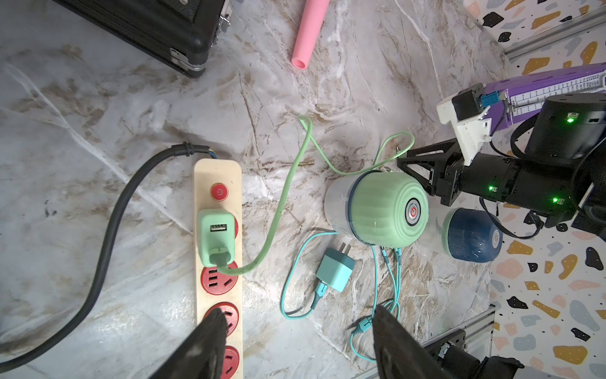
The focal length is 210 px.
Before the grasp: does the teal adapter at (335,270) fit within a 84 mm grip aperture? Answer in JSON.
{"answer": true}
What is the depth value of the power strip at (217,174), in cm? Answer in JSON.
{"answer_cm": 21.6}
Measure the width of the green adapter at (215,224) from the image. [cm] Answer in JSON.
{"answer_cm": 2.9}
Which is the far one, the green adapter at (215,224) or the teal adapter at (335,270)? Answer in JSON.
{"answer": "teal adapter"}
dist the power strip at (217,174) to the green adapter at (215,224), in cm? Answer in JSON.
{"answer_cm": 6.2}
